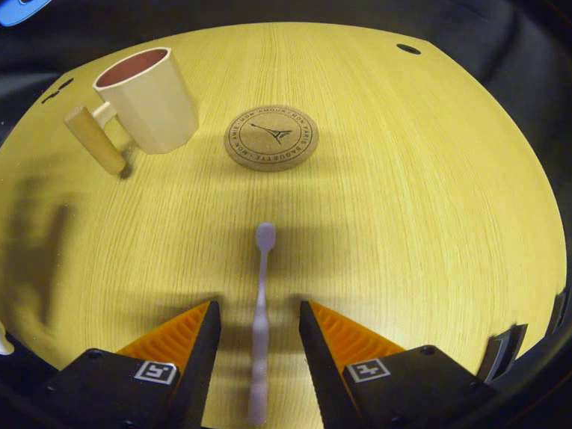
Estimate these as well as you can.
Prompt: Any idea how far the coaster at <271, 137> is from point <292, 247>, in inches? Roughly is fine. Number only.
Response: 5

Prompt: Give me the range from the camera to point <382, 244>. I need it in inches. Roughly is fine. Number only.
Response: 7

Prompt: Can you measure the pale toothbrush at <260, 317> to the cup at <148, 106>, in inches? Roughly is fine. Number only.
Response: 8

Prompt: Which one's further back, the cup at <148, 106> or the coaster at <271, 137>?
Response: coaster

Prompt: Estimate depth: the pale toothbrush at <260, 317>. I need it in inches. Roughly is fine. Number only.
Response: 6

Prompt: If I'm looking through this camera, how far away is point <218, 174>, in inches? Roughly is fine. Number only.
Response: 8

Prompt: Depth to point <279, 87>, please. I need it in inches. Roughly is fine. Number only.
Response: 11

Prompt: What is the true 3D distance from point <279, 87> to point <83, 267>, in inches? Roughly is fine. Number only.
Response: 13

